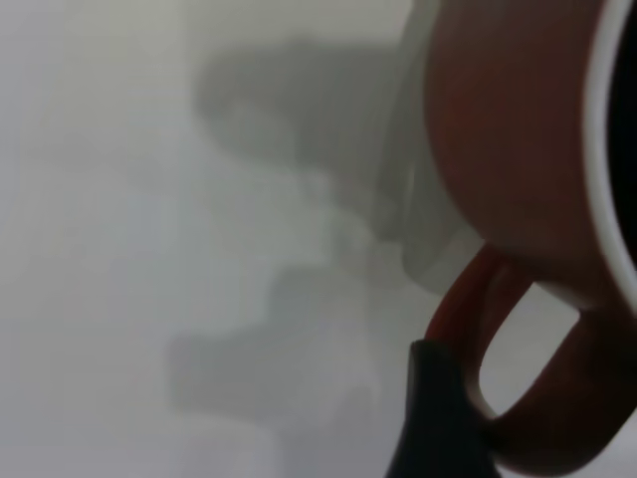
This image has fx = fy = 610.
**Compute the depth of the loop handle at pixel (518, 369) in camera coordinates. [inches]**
around 7.6 inches

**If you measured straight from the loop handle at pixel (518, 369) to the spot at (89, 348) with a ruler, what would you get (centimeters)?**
around 13.5 centimeters

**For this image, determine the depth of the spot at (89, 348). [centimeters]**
around 19.4 centimeters

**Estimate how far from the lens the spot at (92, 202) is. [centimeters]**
around 18.2 centimeters

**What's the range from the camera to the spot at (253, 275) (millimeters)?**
around 186 millimeters

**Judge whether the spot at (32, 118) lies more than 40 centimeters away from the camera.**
no

